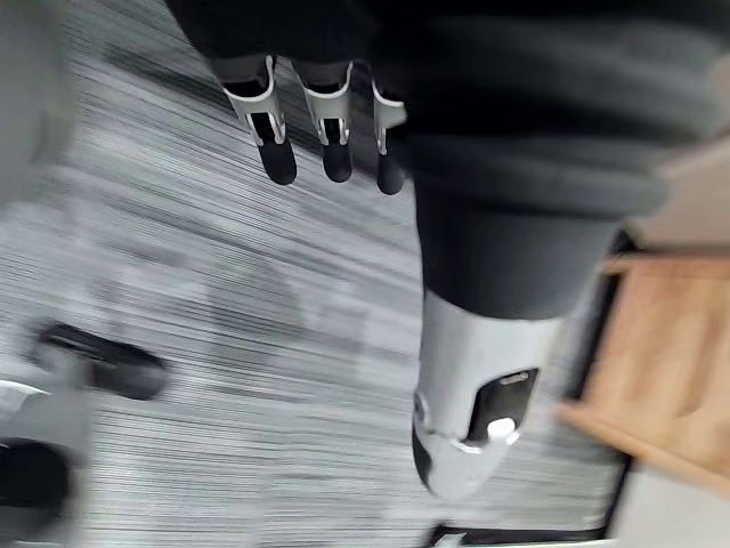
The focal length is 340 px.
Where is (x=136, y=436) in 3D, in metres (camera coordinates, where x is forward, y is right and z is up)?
(0.572, -0.394, -0.251)

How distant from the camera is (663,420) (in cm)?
76.9

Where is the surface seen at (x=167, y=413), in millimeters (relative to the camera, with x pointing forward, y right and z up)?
(587, -352, -219)

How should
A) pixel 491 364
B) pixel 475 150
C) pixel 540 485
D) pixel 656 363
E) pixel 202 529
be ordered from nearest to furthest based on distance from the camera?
1. pixel 475 150
2. pixel 491 364
3. pixel 202 529
4. pixel 656 363
5. pixel 540 485

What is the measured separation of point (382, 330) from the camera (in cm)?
72.2

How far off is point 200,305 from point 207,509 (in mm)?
380

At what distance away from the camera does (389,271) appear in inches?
27.93

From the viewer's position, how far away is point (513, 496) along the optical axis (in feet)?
3.09

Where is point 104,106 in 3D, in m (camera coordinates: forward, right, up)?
(0.511, -0.401, 0.264)

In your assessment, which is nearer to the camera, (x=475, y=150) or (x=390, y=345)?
(x=475, y=150)

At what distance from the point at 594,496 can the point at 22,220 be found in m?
1.57

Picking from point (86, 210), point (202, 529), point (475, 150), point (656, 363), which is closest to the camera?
point (475, 150)

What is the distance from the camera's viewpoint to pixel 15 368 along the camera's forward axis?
491 mm

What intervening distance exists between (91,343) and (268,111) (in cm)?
54.9

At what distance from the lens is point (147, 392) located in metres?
0.57

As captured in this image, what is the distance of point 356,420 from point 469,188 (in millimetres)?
730

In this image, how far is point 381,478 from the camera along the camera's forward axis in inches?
30.32

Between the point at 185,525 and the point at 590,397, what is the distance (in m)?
0.98

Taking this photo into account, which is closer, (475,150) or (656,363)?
(475,150)

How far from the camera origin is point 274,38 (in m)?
0.08

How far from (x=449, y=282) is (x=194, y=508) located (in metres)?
0.76

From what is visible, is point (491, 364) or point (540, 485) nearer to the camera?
point (491, 364)

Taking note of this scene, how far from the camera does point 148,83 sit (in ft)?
1.74
